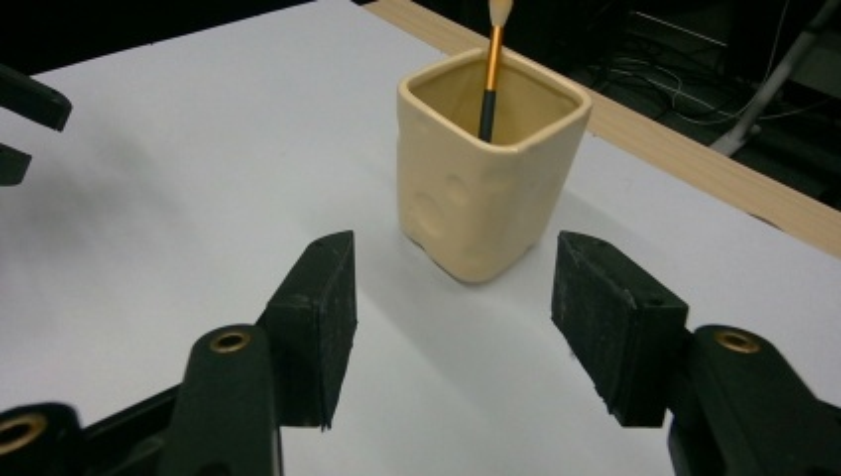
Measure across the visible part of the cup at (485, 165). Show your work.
Actual span ≈ 9.8 cm
Edge pixels: (399, 131), (558, 194)
Apparent span = √((558 - 399)² + (194 - 131)²) = 171 px
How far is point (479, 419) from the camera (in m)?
0.220
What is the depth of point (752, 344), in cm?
6.6
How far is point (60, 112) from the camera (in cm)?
26.6
